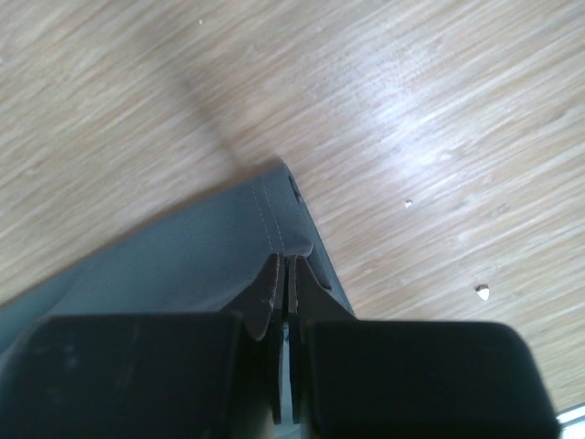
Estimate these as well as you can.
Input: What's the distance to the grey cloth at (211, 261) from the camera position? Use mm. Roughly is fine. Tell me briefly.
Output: Maybe 224 millimeters.
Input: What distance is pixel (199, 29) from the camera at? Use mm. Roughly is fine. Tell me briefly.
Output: Depth: 177 millimeters.
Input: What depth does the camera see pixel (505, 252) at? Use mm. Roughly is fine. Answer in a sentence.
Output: I'd estimate 235 millimeters.
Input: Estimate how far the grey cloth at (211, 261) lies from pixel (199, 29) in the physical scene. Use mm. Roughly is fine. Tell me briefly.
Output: Estimated: 129 millimeters.
